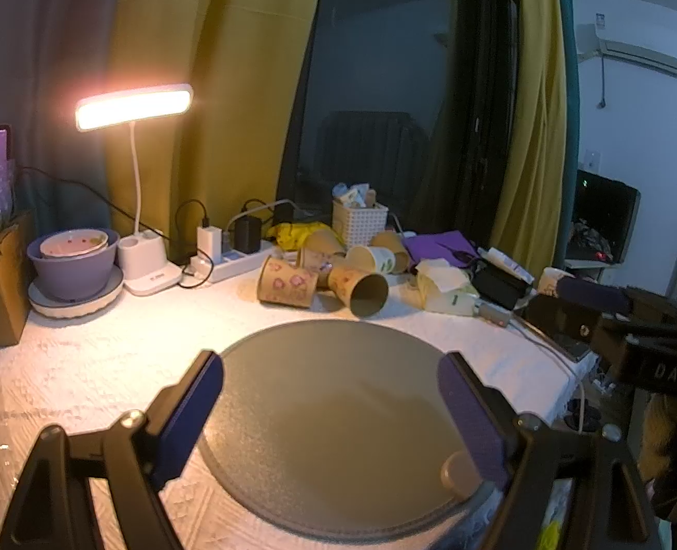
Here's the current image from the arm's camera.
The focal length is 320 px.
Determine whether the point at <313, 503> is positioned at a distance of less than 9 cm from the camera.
nope

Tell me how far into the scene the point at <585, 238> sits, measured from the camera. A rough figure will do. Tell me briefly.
About 136 cm from the camera.

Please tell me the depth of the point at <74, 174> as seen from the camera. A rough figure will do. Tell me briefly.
37 cm.

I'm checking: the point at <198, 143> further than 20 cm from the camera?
yep

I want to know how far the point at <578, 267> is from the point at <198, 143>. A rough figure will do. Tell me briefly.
roughly 141 cm

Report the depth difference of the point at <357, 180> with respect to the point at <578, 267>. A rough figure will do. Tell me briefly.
Around -14 cm, I think.

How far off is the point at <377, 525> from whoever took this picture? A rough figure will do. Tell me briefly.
It's roughly 18 cm from the lens.

